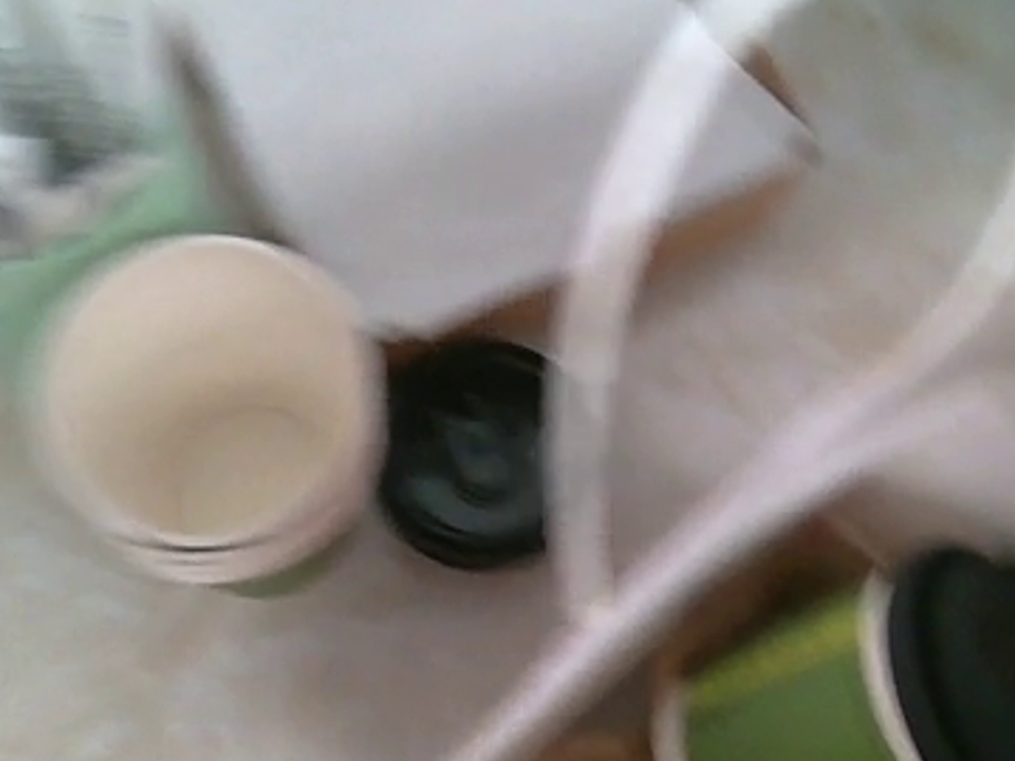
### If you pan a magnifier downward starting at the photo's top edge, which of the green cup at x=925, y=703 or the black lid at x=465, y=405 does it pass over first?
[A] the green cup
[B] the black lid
[B]

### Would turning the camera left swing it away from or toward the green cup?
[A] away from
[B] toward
[A]

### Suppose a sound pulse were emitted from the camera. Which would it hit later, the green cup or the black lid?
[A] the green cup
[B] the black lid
[B]

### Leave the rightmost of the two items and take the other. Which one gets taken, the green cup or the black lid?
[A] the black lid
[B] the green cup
[A]

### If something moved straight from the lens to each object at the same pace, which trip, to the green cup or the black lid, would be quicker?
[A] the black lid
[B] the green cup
[B]

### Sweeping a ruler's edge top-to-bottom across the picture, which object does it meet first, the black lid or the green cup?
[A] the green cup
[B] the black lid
[B]

